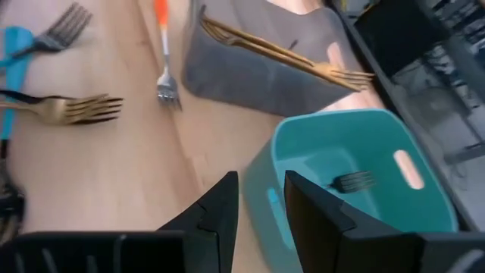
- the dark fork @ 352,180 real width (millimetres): 24
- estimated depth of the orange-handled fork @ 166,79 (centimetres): 26.2
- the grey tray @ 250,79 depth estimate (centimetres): 25.4
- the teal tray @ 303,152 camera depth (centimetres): 29.6
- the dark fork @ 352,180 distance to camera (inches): 12.2
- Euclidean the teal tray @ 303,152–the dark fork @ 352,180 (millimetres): 77
